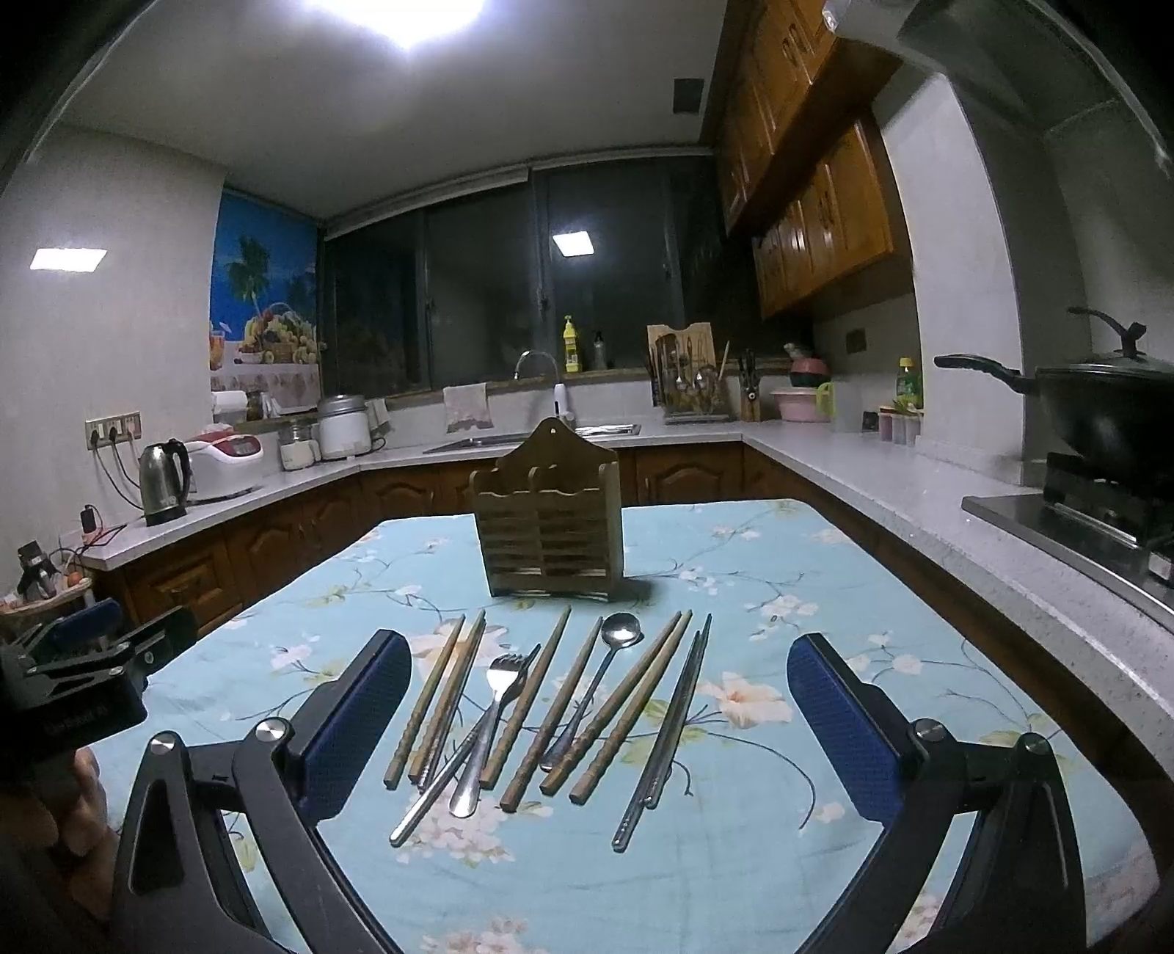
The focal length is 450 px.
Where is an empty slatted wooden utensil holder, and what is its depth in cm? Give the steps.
Pixel: (551, 528)
Edge pixels: (542, 419), (549, 596)
Size in the image = √((549 − 542)² + (596 − 419)²) = 177 px
True size ≈ 19.4 cm
Distance = focal length × true size ÷ size in the image = 450 × 19.4 ÷ 177 = 49.3 cm
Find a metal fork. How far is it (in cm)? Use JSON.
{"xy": [494, 704], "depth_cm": 29.6}
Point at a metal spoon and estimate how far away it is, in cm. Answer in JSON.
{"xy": [621, 631], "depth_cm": 38.3}
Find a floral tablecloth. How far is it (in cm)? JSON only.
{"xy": [734, 867], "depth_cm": 15.2}
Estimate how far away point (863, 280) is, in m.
1.018
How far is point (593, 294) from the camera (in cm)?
202.9
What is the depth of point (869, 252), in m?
0.810
